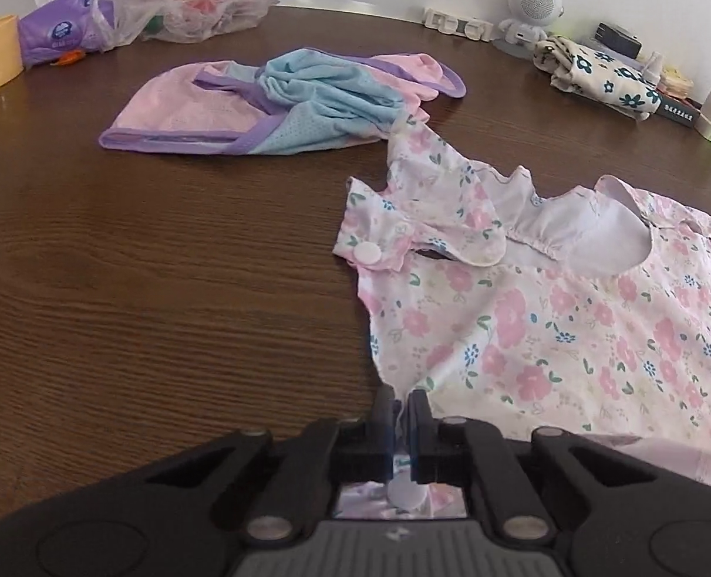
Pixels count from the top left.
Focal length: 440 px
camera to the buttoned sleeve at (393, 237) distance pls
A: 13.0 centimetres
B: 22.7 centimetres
B
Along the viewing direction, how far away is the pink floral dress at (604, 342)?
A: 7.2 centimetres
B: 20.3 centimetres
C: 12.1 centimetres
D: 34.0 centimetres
B
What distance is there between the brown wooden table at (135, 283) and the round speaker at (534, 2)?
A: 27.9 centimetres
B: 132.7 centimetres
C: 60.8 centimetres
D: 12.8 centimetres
C
